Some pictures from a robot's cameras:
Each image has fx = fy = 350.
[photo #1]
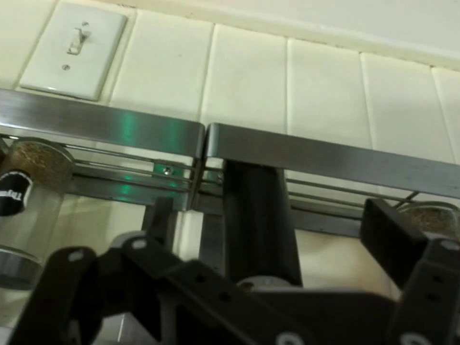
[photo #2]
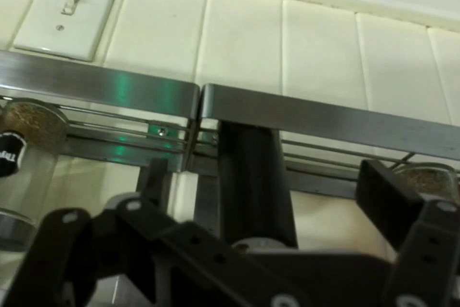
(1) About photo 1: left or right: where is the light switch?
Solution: left
